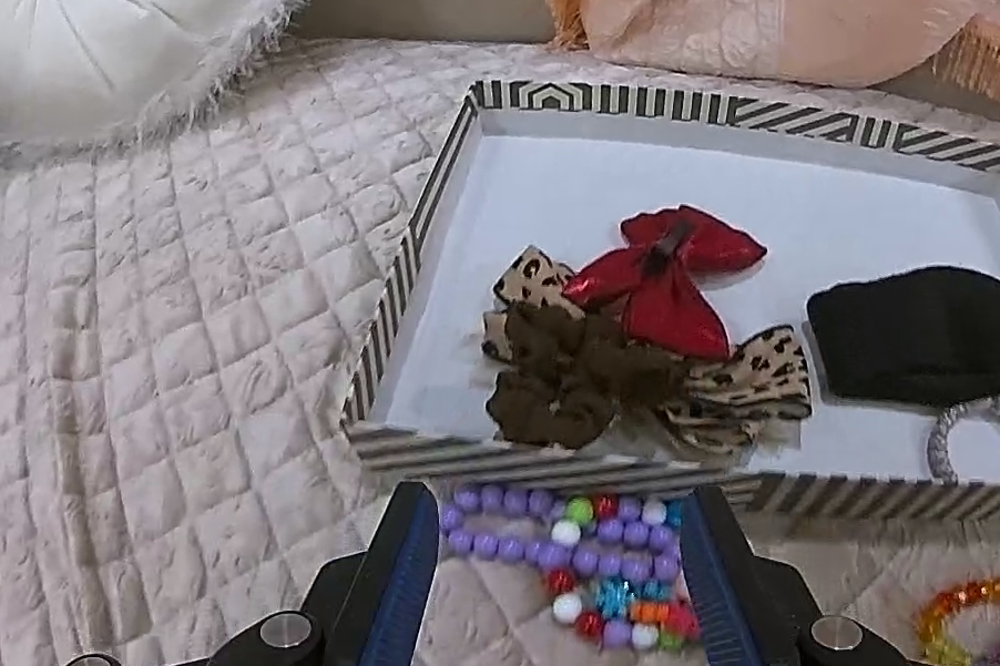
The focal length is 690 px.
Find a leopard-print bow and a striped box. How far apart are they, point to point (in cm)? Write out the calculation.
Leopard-print bow: at (573, 370), depth ≈ 23.9 cm
Striped box: at (388, 450), depth ≈ 24.0 cm
Gap in the image plane ≈ 7.3 cm
Depth gap = 24.0 - 23.9 = 0.1 cm
Straight-line distance = √(gap in the image plane² + depth gap²) = √(7.3² + 0.1²) = 7.3 cm
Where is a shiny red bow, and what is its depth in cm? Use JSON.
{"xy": [672, 245], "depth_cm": 28.1}
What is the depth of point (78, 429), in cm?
26.4
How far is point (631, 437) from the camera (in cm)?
25.9
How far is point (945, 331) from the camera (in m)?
0.260
